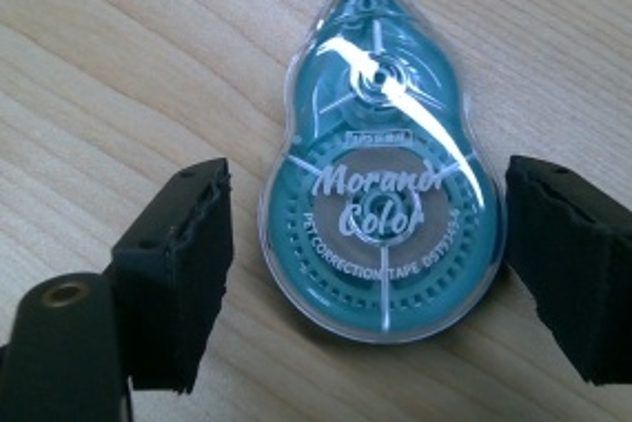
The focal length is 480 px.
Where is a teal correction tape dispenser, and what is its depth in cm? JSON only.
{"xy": [382, 214], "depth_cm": 9.4}
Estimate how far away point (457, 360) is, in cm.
10.5
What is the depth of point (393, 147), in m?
0.088
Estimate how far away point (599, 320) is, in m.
0.067
